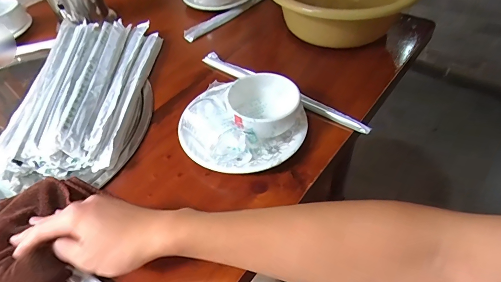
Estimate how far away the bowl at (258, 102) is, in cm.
43.9
